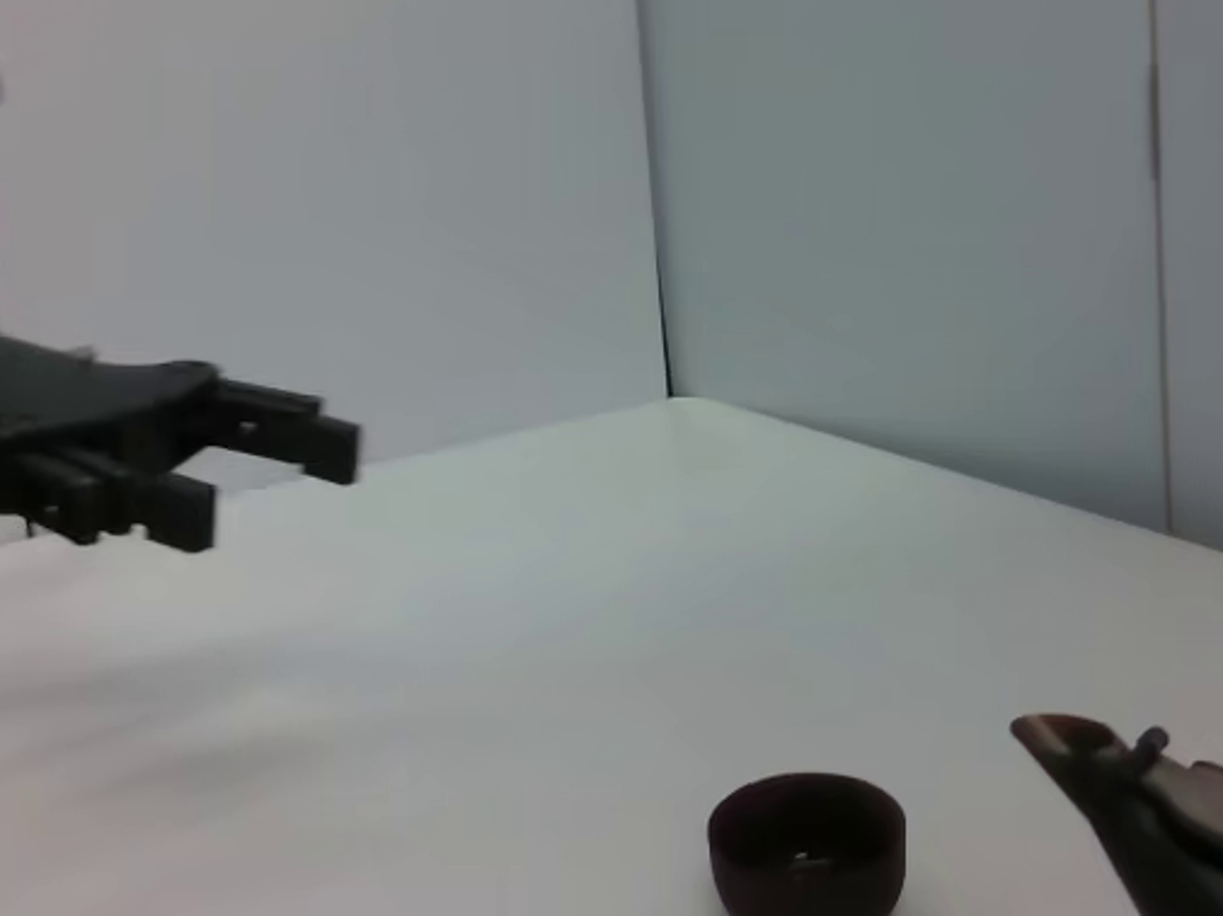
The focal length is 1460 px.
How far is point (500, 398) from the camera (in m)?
0.924
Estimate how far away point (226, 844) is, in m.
0.451
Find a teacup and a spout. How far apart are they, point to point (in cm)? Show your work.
Teacup: at (807, 844), depth ≈ 39.1 cm
Spout: at (1144, 788), depth ≈ 27.0 cm
Difference in the image plane ≈ 7.1 cm
Depth difference = 39.1 − 27.0 = 12.1 cm
Straight-line distance = √(difference in the image plane² + depth difference²) = √(7.1² + 12.1²) = 14.0 cm
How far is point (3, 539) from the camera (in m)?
0.789
